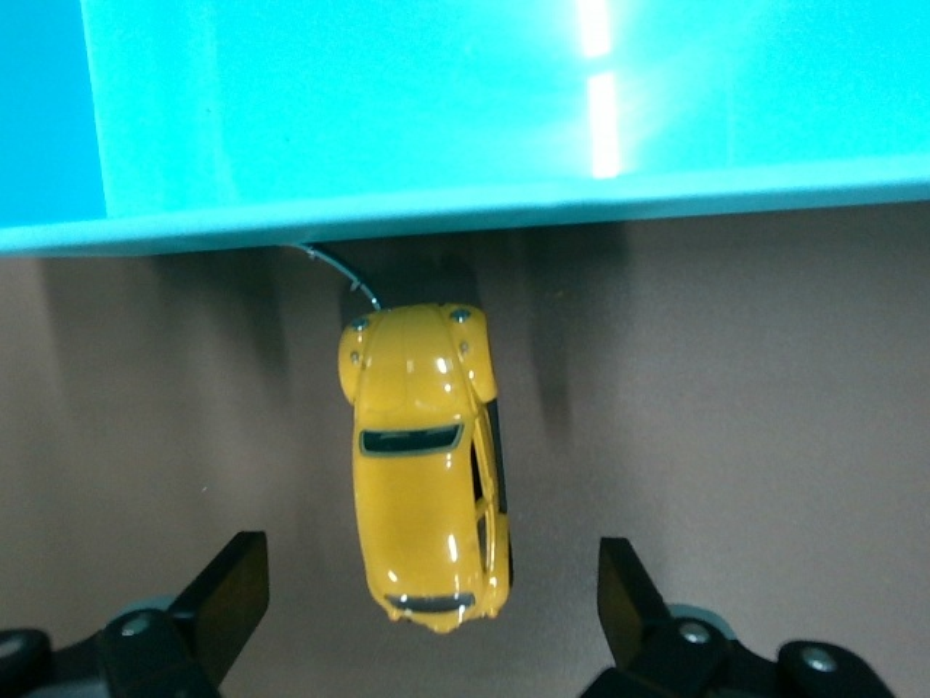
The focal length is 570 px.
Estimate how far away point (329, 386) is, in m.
0.20
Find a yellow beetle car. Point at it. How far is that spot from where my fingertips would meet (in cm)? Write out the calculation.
Where the fingertips would meet: pixel (434, 568), depth ≈ 16.4 cm
Yellow beetle car: pixel (417, 381), depth ≈ 16.4 cm
Forward = object depth − fingertip depth = 16.4 − 16.4 = 0.0 cm
Right of the fingertips ≈ -0.5 cm
Down from the fingertips ≈ -5.5 cm
Straight-line distance = √(forward² + right² + down²) = √(0.0² + (-0.5)² + (-5.5)²) = 5.5 cm
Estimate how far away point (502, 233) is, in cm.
18.6
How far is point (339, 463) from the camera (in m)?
0.20
